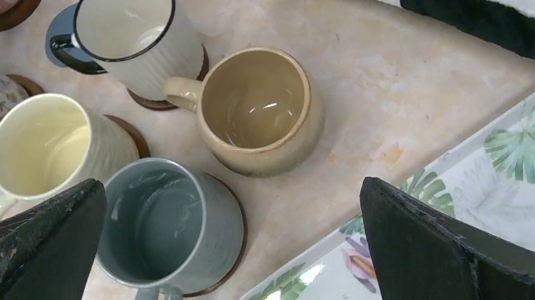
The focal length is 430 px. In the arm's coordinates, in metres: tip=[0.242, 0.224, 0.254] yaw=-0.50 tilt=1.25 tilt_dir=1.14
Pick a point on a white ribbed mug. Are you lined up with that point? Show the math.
White ribbed mug: pixel (133, 34)
Spot straight below the gripper: (290, 253)
Offset right in the image ≈ -0.135 m
Offset up in the image ≈ 0.196 m
Image right, in the arm's axes = (cos(yaw), sin(yaw)) = (cos(-0.50), sin(-0.50)) = (0.878, -0.479)
Image up, in the arm's axes = (-sin(yaw), cos(yaw)) = (0.479, 0.878)
Move = offset right · image right + offset up · image up = -0.135 · (0.878, -0.479) + 0.196 · (0.479, 0.878) = (-0.025, 0.237) m
Goal = tip + move = (0.242, 0.224) + (-0.025, 0.237) = (0.217, 0.461) m
Length of the move = √((-0.025)² + 0.237²) = 0.238 m
Lined up (within 0.02 m)? 0.238 ≥ 0.02, so no
